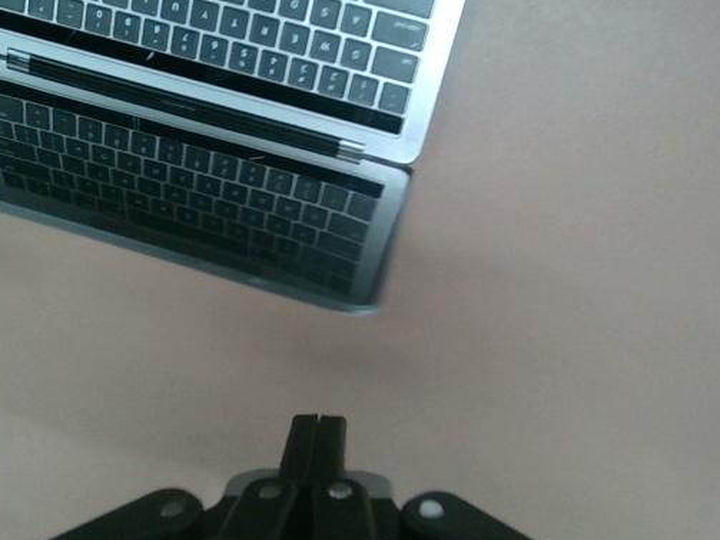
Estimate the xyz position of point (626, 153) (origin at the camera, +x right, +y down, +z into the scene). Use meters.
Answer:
(0.159, -0.069, 0.328)

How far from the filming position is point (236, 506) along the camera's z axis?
11.5 cm

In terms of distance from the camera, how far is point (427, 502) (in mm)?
112

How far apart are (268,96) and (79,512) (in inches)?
14.16

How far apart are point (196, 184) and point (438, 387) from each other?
0.736 ft

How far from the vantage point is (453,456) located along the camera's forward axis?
15.54 inches

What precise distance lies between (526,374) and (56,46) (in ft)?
1.216

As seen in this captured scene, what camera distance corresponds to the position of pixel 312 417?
0.160m

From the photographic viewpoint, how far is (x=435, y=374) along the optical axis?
37.9 centimetres

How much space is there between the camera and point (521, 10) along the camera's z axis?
31.3cm

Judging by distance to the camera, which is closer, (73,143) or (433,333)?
(73,143)

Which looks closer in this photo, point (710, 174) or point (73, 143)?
point (73, 143)

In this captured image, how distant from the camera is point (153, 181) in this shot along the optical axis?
0.227m

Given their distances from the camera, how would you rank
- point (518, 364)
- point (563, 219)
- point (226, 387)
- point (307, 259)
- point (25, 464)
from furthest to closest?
point (25, 464)
point (226, 387)
point (518, 364)
point (563, 219)
point (307, 259)

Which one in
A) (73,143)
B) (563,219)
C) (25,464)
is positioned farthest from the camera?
(25,464)

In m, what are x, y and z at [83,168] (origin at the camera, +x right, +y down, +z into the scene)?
(-0.114, -0.042, 0.225)

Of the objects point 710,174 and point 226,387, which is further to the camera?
point 226,387

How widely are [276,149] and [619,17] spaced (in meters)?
0.213

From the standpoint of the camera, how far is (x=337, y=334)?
1.244 ft

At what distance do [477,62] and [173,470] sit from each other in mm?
361

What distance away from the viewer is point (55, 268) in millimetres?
389

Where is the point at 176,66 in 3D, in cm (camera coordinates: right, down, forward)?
(-11.3, -12.6, 33.6)

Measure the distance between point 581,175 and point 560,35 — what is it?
0.083 metres
